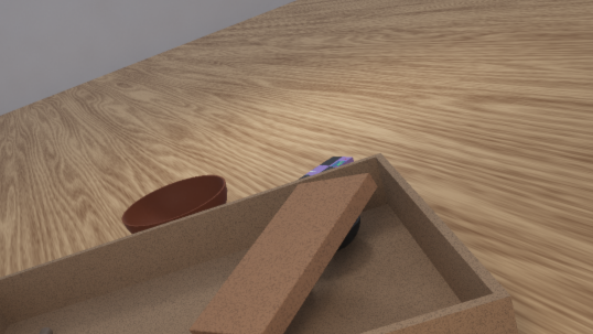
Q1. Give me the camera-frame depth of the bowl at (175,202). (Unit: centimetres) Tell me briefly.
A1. Close to 106.1 cm.

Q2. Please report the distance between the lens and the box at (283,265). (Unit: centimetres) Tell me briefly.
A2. I'd estimate 63.5 cm.

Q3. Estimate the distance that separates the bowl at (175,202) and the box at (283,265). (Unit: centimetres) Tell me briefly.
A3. About 47.1 cm.

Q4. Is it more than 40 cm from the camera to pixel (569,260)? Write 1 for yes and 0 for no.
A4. 1

